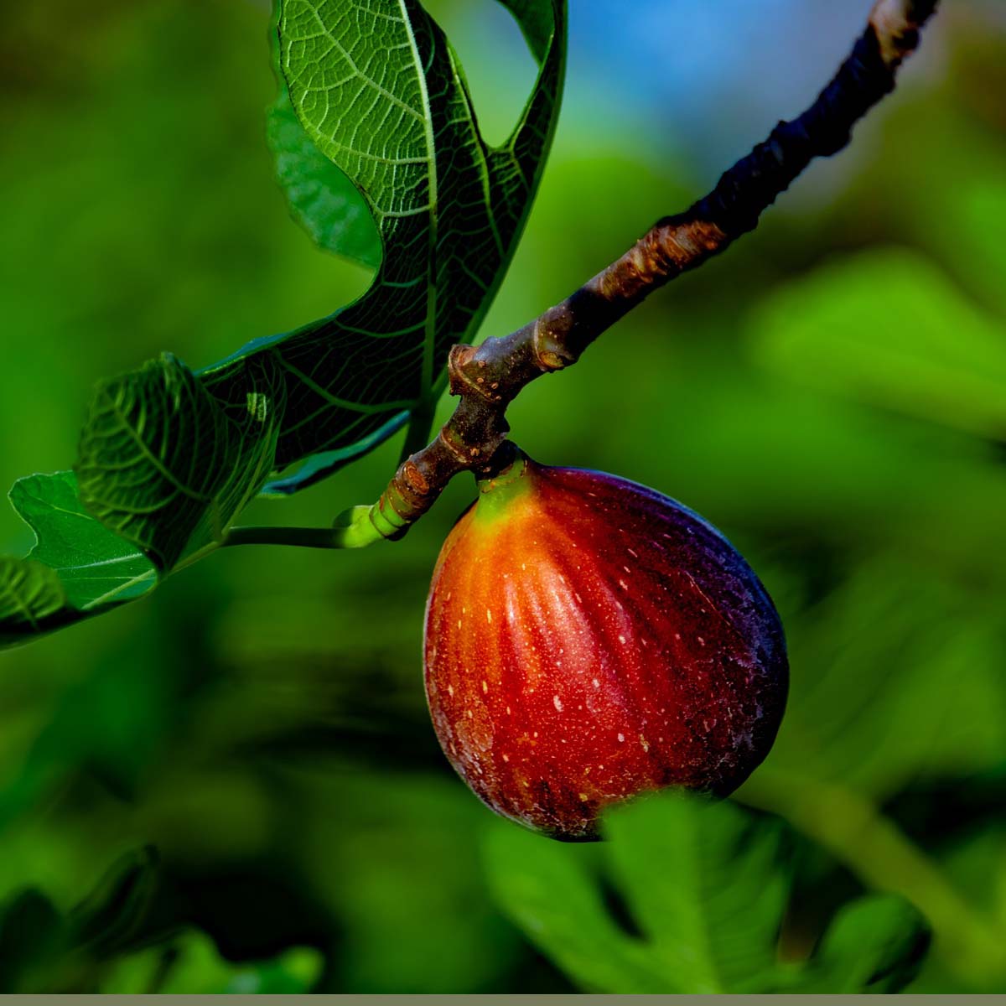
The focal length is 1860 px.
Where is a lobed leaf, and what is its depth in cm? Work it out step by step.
Position in the image: (691, 906)
Edge pixels: (489, 870), (926, 946)
Size in pixels = sqrt((926 - 489)^2 + (946 - 870)^2) = 444 px
True size ≈ 5.8 cm
Distance = focal length * true size / size in pixels = 1860 * 5.8 / 444 = 24.3 cm
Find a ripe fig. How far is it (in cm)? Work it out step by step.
Position in the image: (595, 650)
Edge pixels: (442, 550), (761, 759)
Size in pixels = sqrt((761 - 442)^2 + (759 - 550)^2) = 381 px
True size ≈ 4.8 cm
Distance = focal length * true size / size in pixels = 1860 * 4.8 / 381 = 23.4 cm
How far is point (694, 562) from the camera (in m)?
0.235
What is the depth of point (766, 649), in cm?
23.5
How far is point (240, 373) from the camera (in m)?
0.229
